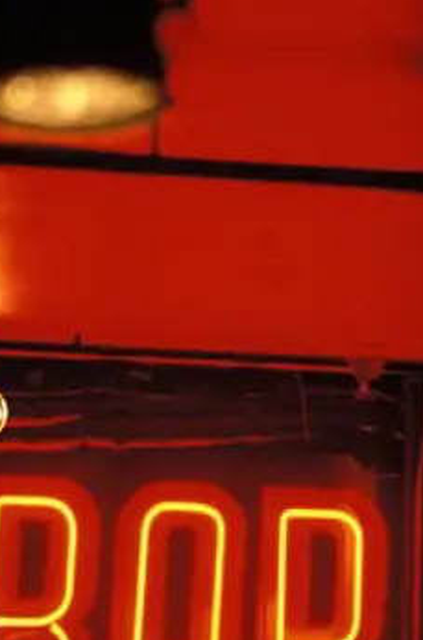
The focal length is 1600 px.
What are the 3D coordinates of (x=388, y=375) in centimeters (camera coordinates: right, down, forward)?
(77, 24, 688)

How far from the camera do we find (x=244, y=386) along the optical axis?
22.7ft

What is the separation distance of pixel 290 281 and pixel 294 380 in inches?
66.6

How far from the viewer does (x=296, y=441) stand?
6.87 m

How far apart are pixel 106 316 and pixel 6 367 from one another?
43.5 inches

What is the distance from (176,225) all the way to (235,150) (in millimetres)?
715

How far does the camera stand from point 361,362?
21.4 ft

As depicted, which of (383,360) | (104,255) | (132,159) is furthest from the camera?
(383,360)

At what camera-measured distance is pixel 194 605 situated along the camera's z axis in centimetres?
661

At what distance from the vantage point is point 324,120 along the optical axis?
365 cm

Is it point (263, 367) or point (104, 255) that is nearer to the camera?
point (104, 255)

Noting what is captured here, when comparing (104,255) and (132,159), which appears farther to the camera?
(104,255)

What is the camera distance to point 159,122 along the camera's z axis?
3687 mm

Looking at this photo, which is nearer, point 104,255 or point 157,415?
point 104,255

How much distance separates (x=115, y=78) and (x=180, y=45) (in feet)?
4.05

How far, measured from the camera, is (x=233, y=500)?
265 inches

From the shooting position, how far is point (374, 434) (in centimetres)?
689

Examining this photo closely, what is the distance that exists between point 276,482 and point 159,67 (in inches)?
192

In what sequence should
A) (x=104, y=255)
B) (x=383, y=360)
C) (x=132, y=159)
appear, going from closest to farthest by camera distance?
1. (x=132, y=159)
2. (x=104, y=255)
3. (x=383, y=360)

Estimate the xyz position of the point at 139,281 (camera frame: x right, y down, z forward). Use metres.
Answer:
(-0.24, -0.13, 5.32)

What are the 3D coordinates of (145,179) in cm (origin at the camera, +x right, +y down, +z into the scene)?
(-17, -36, 410)

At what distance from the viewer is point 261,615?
666 centimetres

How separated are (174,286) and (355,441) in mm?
1800
